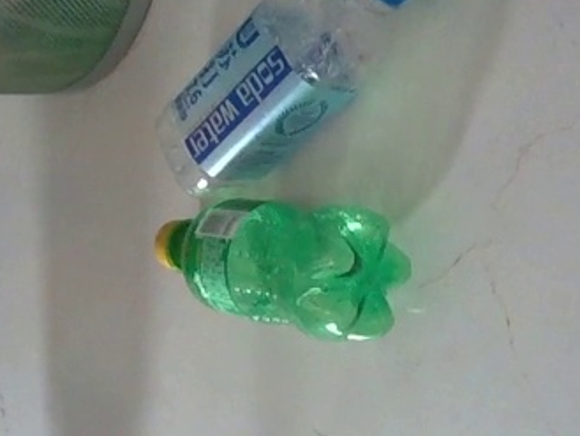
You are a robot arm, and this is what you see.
Checking: how far is the point at x=191, y=87 from my camera right now? approx. 13.9 inches
The green lobed plastic bottle at pixel x=291, y=276 — depth? approx. 12.4 inches
what is distance of the point at x=52, y=323 to the camera approx. 21.5 inches
